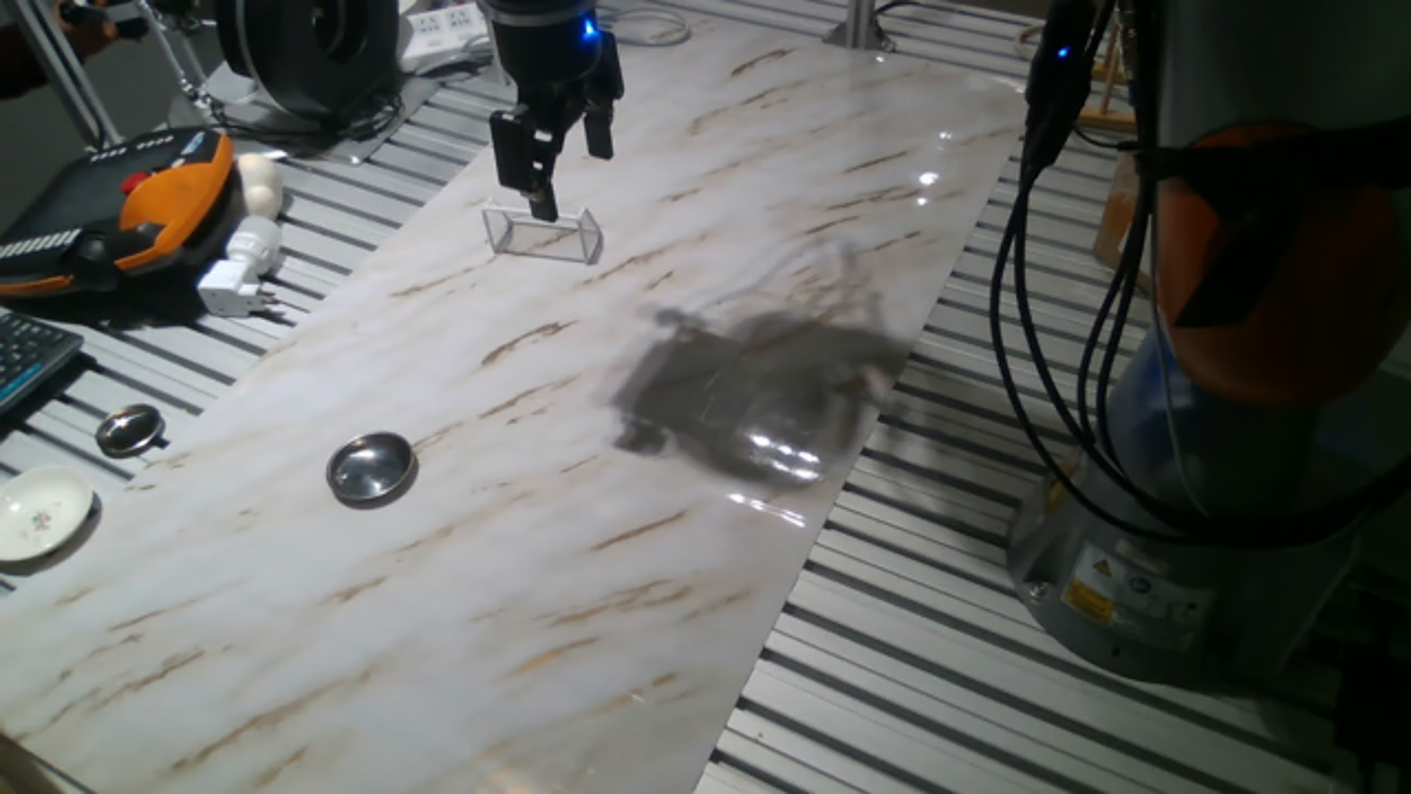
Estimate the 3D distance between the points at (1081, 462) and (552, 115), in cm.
46.2
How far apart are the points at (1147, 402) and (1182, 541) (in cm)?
9.5
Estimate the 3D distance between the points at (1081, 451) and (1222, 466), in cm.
9.3
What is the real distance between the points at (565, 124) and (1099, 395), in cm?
43.9
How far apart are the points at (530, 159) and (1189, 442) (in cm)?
49.9
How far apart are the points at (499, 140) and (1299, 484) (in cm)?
59.4
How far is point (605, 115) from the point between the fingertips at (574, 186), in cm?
6.3
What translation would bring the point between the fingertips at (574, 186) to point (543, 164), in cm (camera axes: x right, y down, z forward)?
-1.4, -0.2, -7.2
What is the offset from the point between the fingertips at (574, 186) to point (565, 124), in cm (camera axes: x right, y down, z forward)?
0.3, -3.2, -7.3
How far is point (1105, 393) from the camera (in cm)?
71.0
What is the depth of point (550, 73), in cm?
72.4
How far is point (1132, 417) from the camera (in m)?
0.69
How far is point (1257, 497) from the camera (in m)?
0.65
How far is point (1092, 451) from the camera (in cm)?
70.7
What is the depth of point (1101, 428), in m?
0.70
